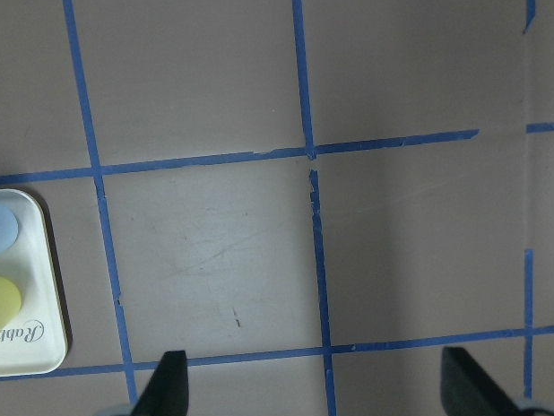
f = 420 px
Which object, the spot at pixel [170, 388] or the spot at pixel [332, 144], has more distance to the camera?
The spot at pixel [332, 144]

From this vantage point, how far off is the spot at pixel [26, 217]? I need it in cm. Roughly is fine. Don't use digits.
Forty-seven centimetres

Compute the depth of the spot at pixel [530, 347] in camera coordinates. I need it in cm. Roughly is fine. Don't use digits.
Fifty centimetres

